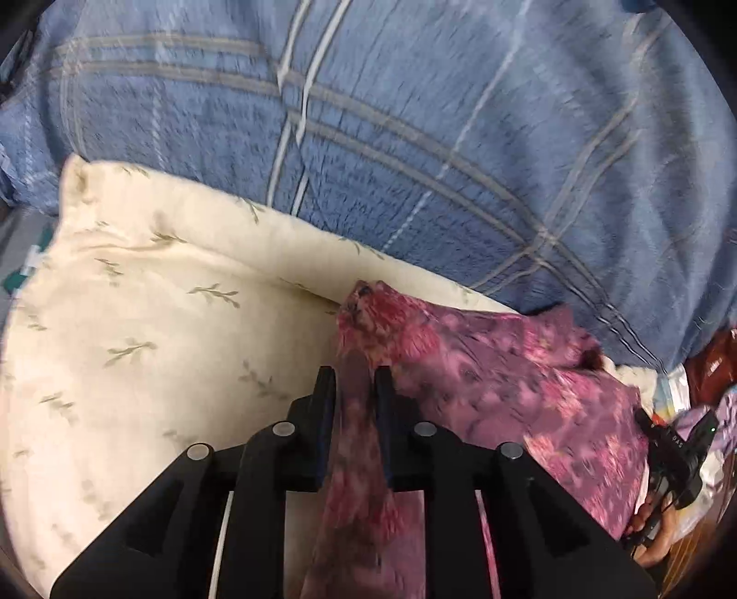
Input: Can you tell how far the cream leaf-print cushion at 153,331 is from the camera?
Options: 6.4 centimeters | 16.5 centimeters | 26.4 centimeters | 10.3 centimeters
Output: 10.3 centimeters
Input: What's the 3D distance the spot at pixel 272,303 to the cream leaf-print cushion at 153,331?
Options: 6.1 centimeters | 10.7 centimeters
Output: 6.1 centimeters
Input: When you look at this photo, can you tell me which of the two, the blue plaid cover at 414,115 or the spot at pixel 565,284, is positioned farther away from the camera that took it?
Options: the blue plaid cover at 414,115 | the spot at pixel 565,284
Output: the spot at pixel 565,284
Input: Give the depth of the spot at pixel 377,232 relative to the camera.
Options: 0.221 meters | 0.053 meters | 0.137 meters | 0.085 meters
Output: 0.137 meters
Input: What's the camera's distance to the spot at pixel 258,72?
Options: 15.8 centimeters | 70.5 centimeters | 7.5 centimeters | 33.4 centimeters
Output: 7.5 centimeters
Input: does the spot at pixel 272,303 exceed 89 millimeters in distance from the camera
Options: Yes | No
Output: Yes
